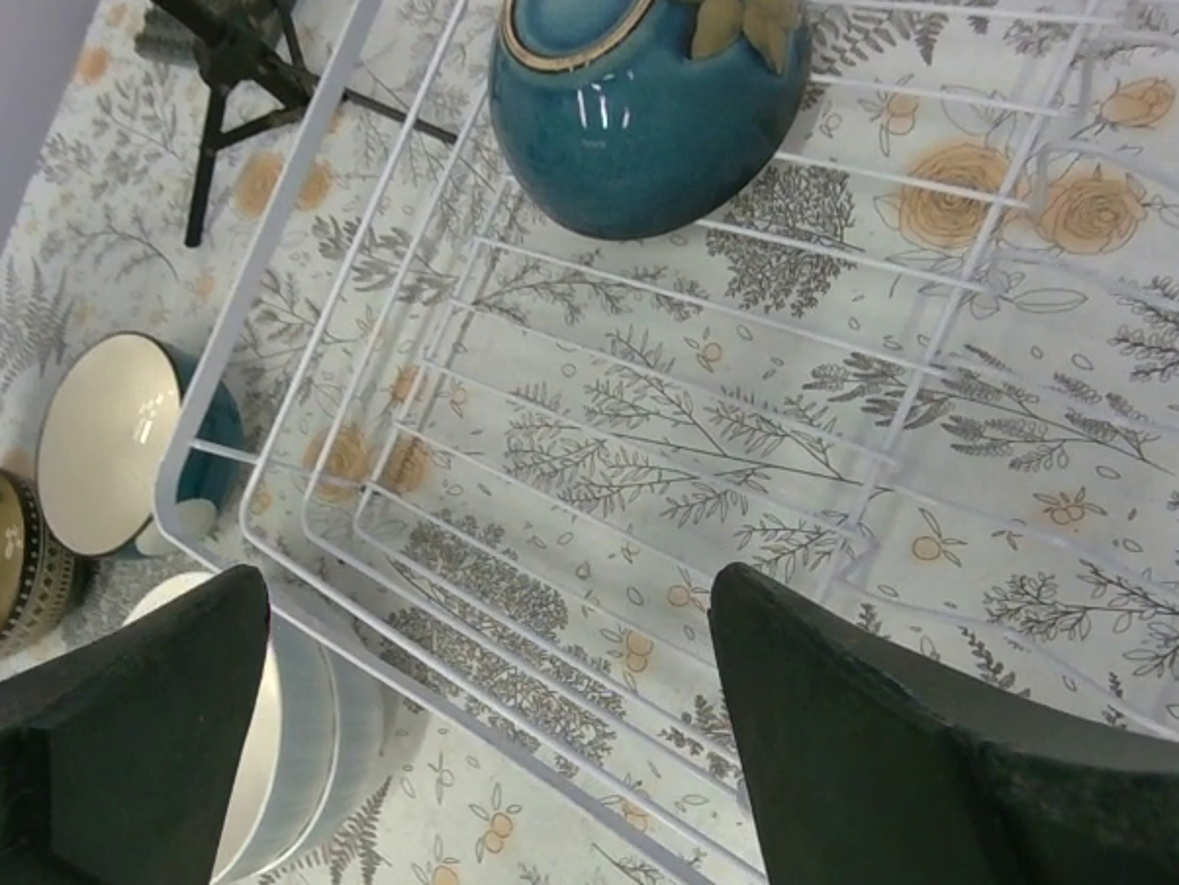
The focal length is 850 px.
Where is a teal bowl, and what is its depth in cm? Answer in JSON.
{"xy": [649, 108], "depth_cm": 28.2}
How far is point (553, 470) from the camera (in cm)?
36.2
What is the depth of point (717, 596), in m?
0.145
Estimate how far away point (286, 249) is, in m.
0.467
